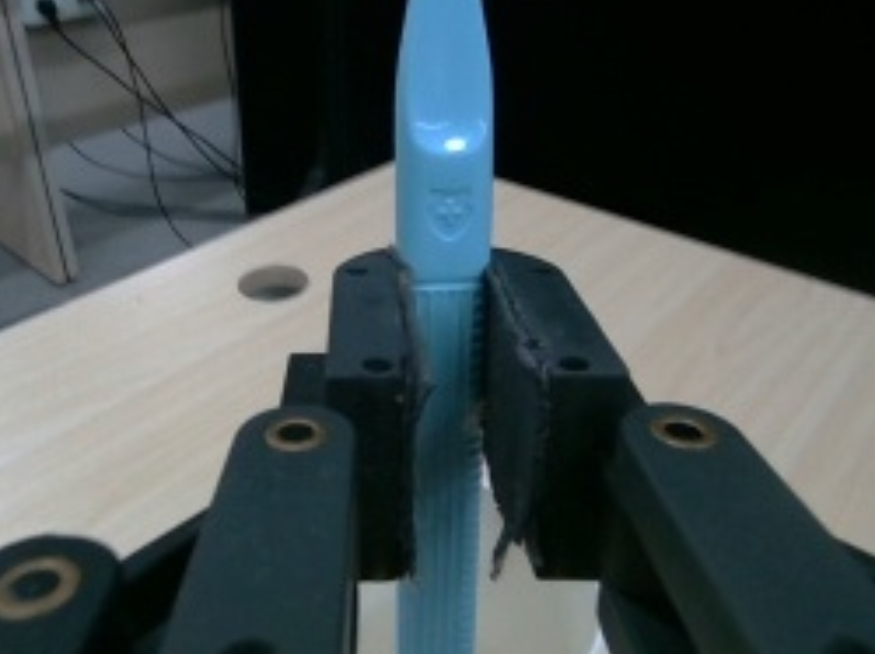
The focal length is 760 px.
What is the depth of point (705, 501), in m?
0.061
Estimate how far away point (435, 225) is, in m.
0.097
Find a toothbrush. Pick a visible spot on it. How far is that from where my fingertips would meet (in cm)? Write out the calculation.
Where the fingertips would meet: at (446, 309), depth: about 11.4 cm
Toothbrush: at (446, 92), depth: about 9.5 cm
Ahead = object depth - fingertip depth = 9.5 - 11.4 = -1.9 cm
Right of the fingertips: about -0.2 cm
Down from the fingertips: about -2.8 cm
Distance = sqrt(ahead^2 + right^2 + down^2) = sqrt((-1.9)^2 + (-0.2)^2 + (-2.8)^2) = 3.4 cm
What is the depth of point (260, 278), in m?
0.528
